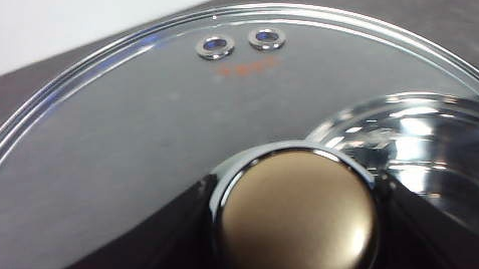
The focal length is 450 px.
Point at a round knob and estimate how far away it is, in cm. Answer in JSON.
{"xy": [299, 232], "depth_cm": 10.4}
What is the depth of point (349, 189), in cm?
11.1
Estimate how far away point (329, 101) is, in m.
0.19
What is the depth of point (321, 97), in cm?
19.5
